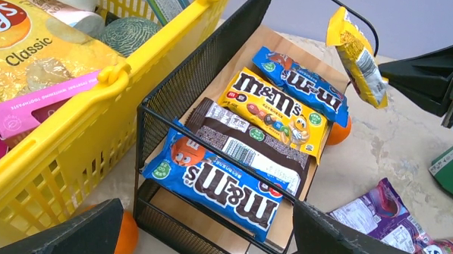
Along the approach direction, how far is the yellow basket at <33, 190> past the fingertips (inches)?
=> around 2 inches
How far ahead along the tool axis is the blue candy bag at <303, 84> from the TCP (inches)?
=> around 9 inches
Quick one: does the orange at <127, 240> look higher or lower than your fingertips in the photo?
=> lower
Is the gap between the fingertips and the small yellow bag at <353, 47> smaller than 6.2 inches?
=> no
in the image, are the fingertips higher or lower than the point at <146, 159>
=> lower
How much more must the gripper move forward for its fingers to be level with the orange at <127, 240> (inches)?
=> around 3 inches
